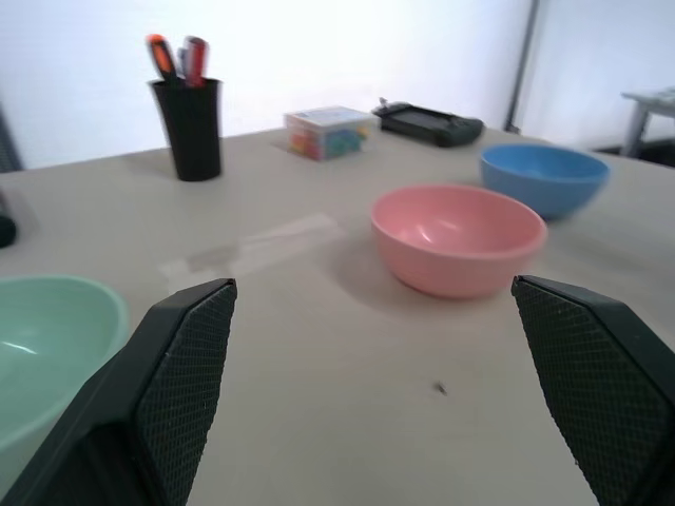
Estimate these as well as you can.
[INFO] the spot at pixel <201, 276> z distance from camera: 35.0 cm
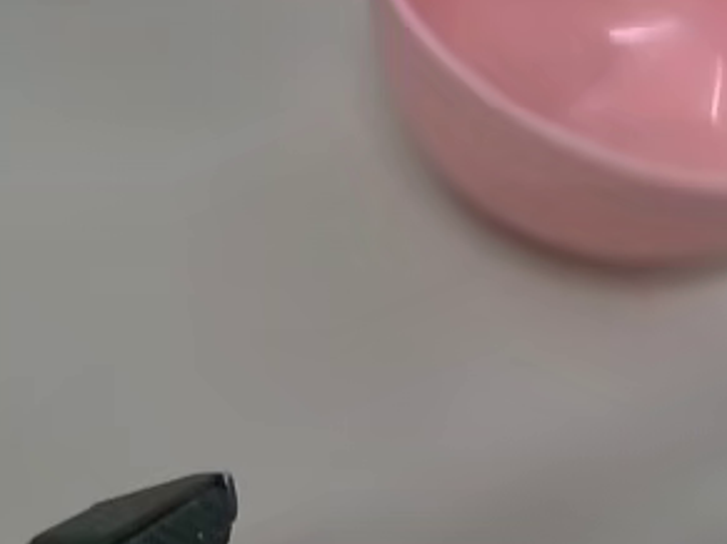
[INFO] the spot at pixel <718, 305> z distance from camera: 25.5 cm
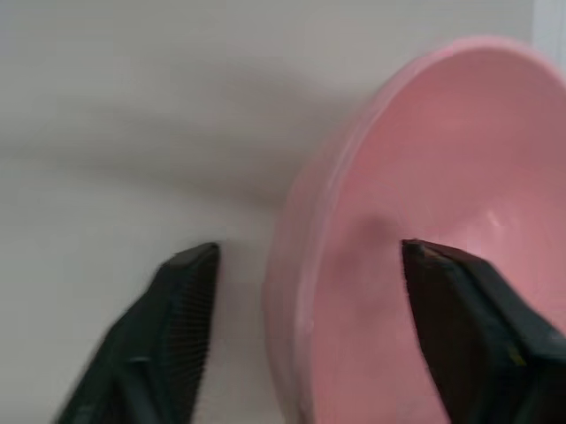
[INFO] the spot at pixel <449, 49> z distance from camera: 7.9 cm
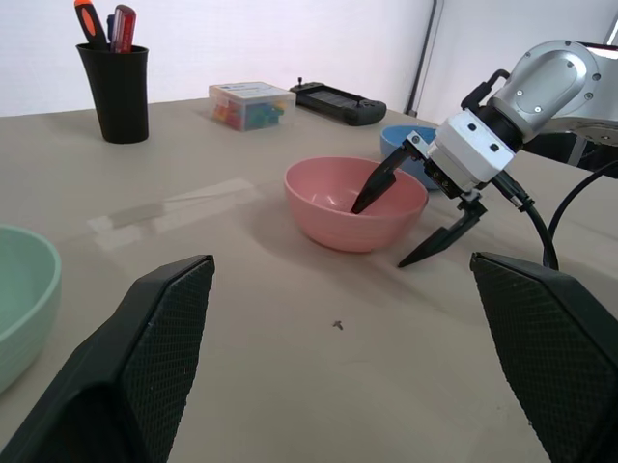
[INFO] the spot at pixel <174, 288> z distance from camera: 7.6 cm
